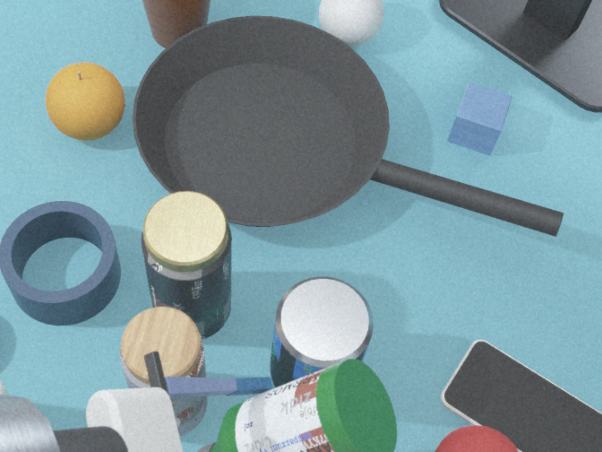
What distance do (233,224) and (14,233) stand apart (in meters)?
0.195

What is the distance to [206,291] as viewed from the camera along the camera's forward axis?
696mm

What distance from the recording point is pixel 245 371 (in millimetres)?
772

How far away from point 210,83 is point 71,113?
15.4 centimetres

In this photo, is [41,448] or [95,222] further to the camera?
[95,222]

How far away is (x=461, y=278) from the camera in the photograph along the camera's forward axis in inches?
32.65

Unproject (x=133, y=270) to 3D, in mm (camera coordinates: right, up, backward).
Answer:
(-150, -40, -810)

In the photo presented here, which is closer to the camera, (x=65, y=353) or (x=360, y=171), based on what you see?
(x=65, y=353)

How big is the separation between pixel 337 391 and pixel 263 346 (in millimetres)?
214

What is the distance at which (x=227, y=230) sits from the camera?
2.199 ft

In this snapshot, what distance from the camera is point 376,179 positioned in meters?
0.833

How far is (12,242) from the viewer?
0.762 meters

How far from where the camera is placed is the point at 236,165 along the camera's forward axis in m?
0.867

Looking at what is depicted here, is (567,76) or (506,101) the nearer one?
(506,101)

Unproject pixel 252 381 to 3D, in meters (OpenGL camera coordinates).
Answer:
(-0.033, -0.106, -0.619)

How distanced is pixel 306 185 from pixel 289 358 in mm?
229

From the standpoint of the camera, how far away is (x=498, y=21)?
970 millimetres
